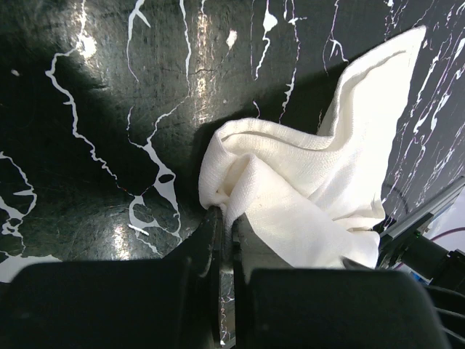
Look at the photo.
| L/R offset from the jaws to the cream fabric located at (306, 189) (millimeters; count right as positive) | +48 |
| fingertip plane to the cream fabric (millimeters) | 30 |
